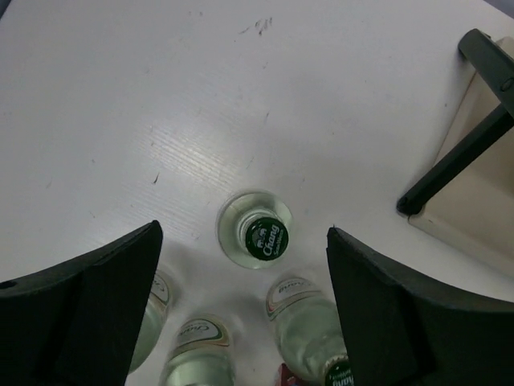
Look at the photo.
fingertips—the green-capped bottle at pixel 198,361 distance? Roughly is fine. 15 cm
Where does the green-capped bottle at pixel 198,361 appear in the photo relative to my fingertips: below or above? below
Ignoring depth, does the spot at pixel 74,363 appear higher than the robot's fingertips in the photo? no
